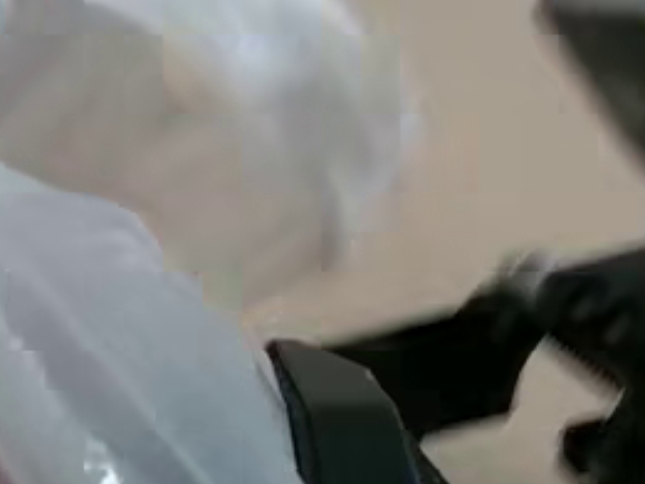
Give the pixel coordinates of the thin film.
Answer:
[142, 463]

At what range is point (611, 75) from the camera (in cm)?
13.6

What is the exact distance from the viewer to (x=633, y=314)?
14.0 cm

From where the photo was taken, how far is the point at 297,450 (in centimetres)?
6.9

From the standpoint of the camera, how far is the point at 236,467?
0.06 meters
